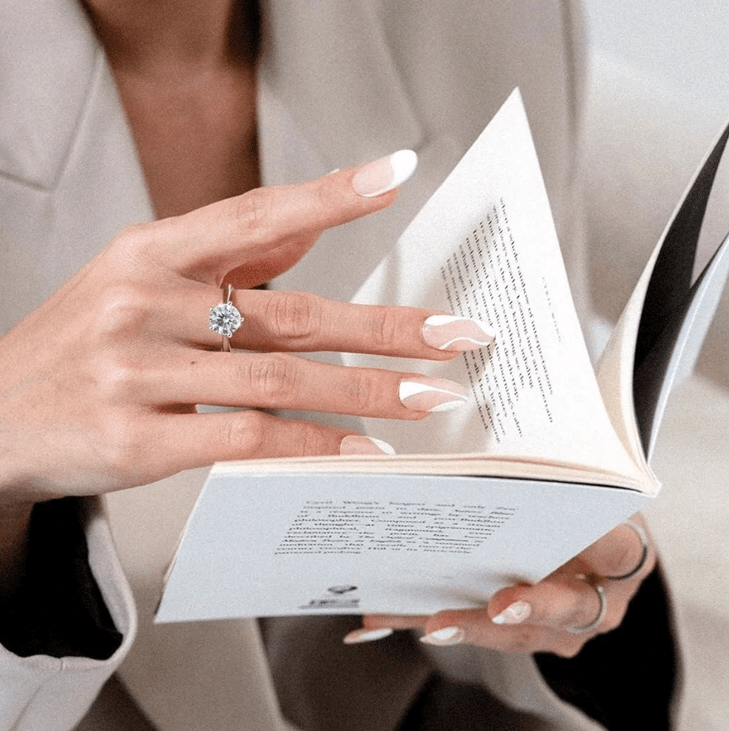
Q: How far away from the viewer does the silver ring at 225,318 sit?
A: about 327 mm
